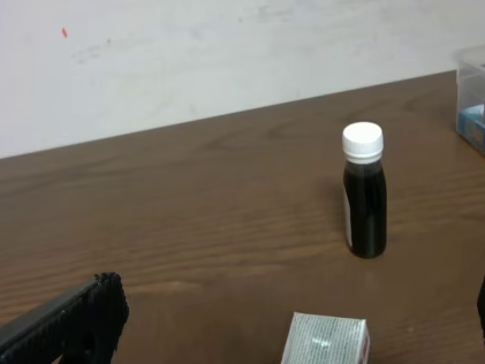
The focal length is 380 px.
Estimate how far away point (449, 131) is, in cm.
47.9
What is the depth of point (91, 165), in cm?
52.9
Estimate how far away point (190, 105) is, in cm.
60.2
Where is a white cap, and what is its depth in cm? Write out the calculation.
Location: (363, 133)
Opposite edges: (342, 142), (383, 142)
Span in pixels = 383 - 342 = 41 px
True span ≈ 3.0 cm
Distance = focal length × true span / span in pixels = 380 × 3.0 / 41 = 27.8 cm
